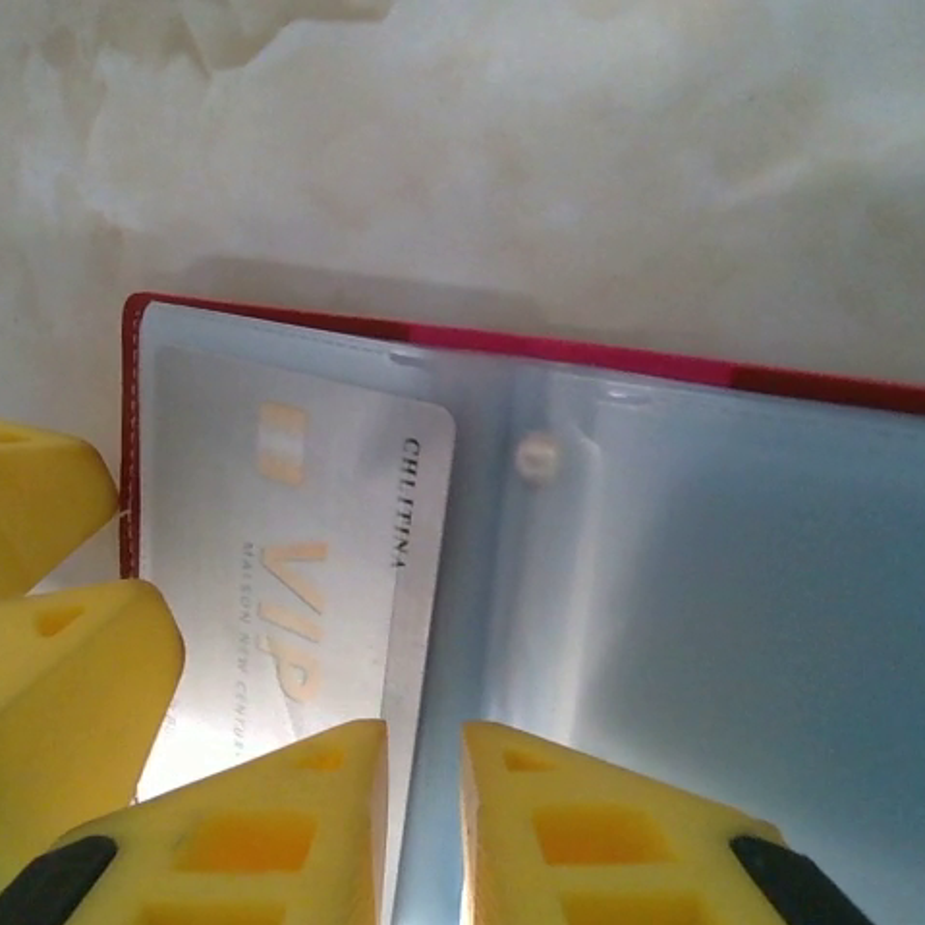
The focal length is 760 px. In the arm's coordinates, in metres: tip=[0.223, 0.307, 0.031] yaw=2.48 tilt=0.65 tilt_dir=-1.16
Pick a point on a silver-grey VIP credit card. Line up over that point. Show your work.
Silver-grey VIP credit card: at (294, 487)
Going straight down, the gripper lands at: (467, 724)
Offset right in the picture ~ -0.028 m
Offset up in the picture ~ 0.029 m
Picture right, in the arm's axes = (cos(yaw), sin(yaw)) = (cos(2.48), sin(2.48)) = (-0.789, 0.614)
Picture up, in the arm's axes = (-sin(yaw), cos(yaw)) = (-0.614, -0.789)
Move = offset right * picture right + offset up * picture up = -0.028 * (-0.789, 0.614) + 0.029 * (-0.614, -0.789) = (0.004, -0.040) m
Target = tip + move = (0.223, 0.307) + (0.004, -0.040) = (0.227, 0.267) m
Length of the move = sqrt(0.004**2 + (-0.040)**2) = 0.040 m
Lined up before moving (within 0.02 m)? 0.040 >= 0.02, so no
